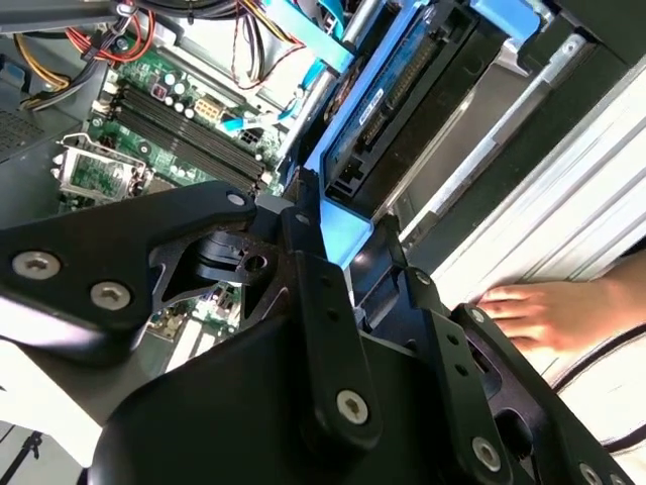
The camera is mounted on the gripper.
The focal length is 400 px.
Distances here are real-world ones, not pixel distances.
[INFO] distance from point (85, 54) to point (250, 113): 12.8 cm
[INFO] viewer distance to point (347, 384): 6.6 cm
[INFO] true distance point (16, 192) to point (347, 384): 35.8 cm
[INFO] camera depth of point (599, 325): 40.6 cm
